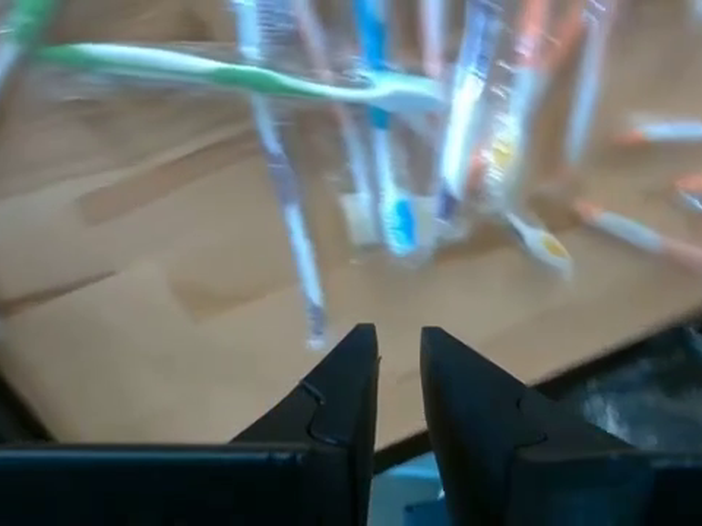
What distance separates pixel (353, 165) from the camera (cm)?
25.0 centimeters
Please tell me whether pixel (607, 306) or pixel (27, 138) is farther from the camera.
pixel (607, 306)
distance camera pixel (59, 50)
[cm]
20.6 centimeters
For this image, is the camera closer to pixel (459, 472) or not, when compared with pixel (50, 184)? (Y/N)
Y
